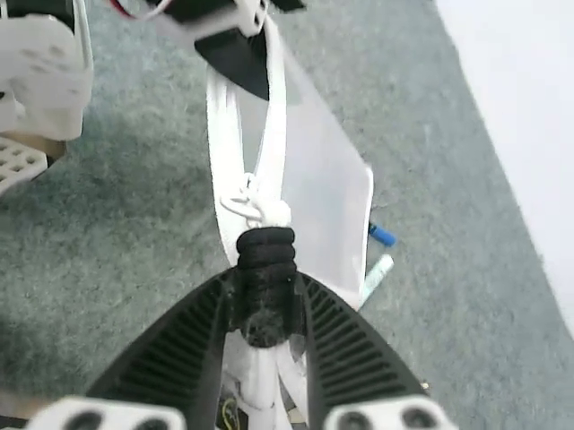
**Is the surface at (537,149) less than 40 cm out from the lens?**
no

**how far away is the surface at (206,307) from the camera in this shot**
11.0 cm

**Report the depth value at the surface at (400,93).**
46.2 cm

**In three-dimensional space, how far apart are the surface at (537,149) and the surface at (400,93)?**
20.4 cm

